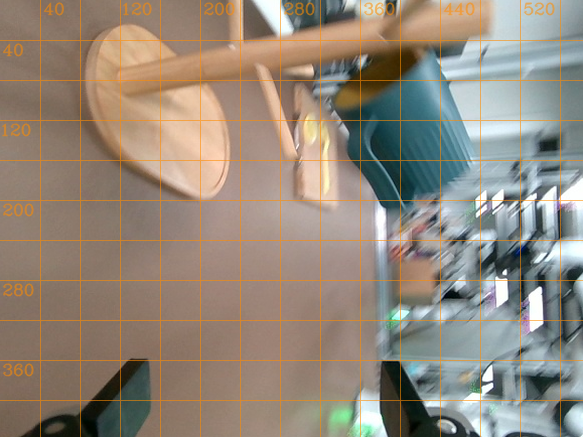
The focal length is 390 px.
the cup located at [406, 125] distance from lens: 26.9 cm.
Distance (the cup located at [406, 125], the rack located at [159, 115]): 23.2 cm.
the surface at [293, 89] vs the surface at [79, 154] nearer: The surface at [79, 154].
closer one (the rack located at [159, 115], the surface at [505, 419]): The rack located at [159, 115].
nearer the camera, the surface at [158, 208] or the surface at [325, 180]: The surface at [158, 208].
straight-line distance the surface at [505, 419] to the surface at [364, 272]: 71.4 cm.
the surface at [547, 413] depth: 120.6 cm.
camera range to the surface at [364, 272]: 167.5 cm.
